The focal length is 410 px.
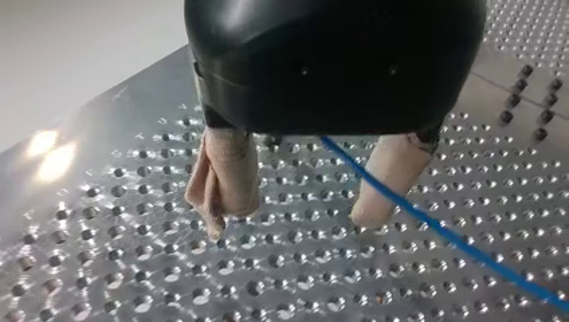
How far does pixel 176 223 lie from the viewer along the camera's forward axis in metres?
0.24

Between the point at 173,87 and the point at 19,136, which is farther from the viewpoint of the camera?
the point at 173,87

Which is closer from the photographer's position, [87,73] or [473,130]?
[87,73]

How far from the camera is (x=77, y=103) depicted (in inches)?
11.15

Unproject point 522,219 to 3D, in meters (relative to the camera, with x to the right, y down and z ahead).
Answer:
(0.162, 0.032, 0.283)

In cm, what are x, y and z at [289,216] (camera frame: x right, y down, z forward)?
(0.0, 2.7, 25.5)

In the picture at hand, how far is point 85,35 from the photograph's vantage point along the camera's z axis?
331 millimetres

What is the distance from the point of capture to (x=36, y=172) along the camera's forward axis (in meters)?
0.24

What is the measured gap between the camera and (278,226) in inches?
9.73

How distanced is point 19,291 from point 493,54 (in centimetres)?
44.2

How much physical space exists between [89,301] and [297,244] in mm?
113

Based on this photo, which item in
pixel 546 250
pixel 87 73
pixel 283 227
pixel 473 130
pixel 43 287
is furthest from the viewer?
pixel 473 130

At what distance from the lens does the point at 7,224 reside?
22.0 cm

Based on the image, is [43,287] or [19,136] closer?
[43,287]

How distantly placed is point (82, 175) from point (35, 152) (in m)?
0.04

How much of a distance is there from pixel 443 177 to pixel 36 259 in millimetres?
260

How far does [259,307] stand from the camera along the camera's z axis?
8.43 inches

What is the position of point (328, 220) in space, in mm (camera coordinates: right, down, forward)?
(24, 30, 256)

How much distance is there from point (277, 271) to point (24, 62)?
0.799 ft

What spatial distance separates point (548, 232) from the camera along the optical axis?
11.00 inches

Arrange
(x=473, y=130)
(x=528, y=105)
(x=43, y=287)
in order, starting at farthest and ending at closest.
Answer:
1. (x=528, y=105)
2. (x=473, y=130)
3. (x=43, y=287)

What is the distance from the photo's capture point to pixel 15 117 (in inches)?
10.50

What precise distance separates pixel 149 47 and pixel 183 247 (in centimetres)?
18.8
